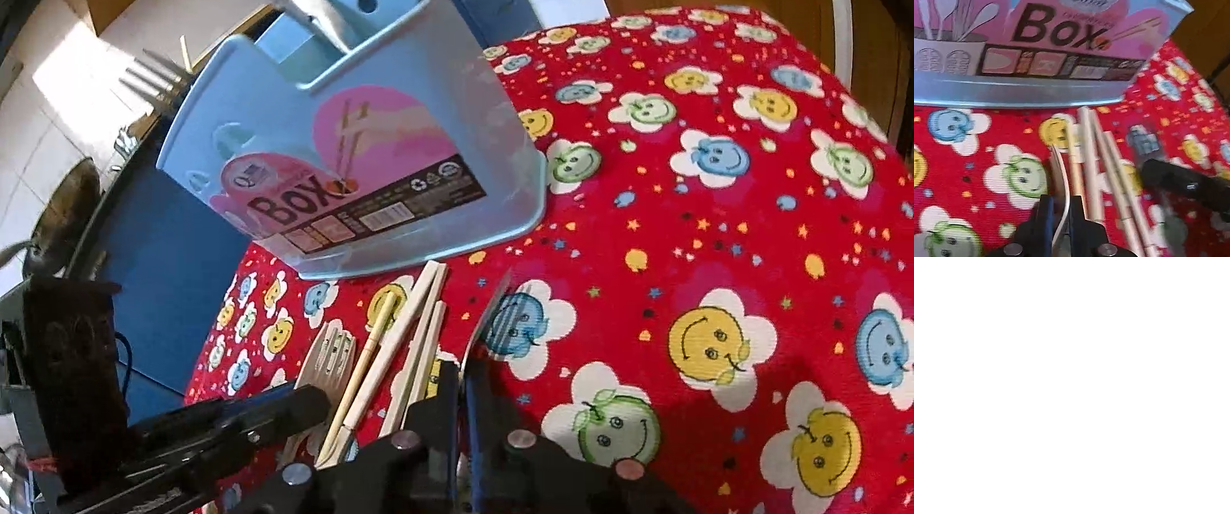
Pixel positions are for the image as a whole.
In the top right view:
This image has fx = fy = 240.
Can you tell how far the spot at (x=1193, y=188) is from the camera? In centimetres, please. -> Around 13.6 centimetres.
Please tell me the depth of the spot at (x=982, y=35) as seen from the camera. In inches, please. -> The camera is 4.3 inches from the spot at (x=982, y=35).
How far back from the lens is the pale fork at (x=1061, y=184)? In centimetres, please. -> Depth: 13.1 centimetres.
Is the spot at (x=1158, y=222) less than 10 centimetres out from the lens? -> No
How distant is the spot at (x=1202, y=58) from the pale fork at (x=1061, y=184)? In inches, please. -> Close to 40.3 inches.
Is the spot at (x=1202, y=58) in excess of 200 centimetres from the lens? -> No
